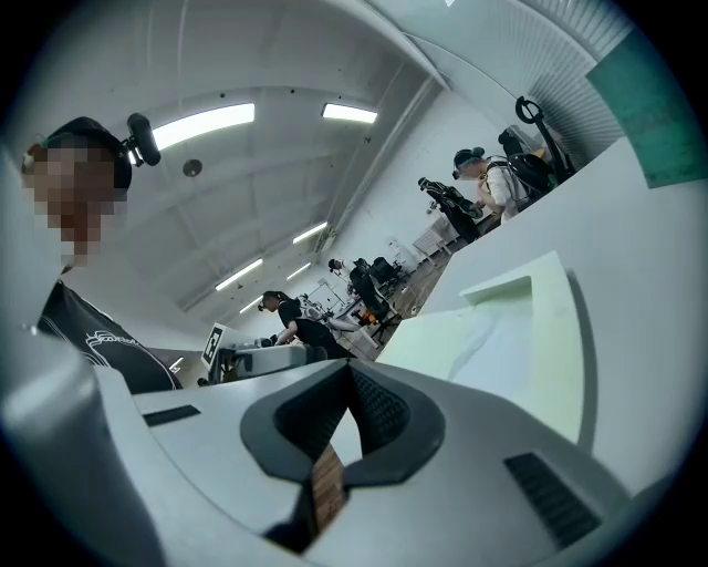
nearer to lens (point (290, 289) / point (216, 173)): point (216, 173)
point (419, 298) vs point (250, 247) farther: point (250, 247)
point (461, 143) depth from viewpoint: 2.56 m
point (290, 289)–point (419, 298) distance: 4.93 m
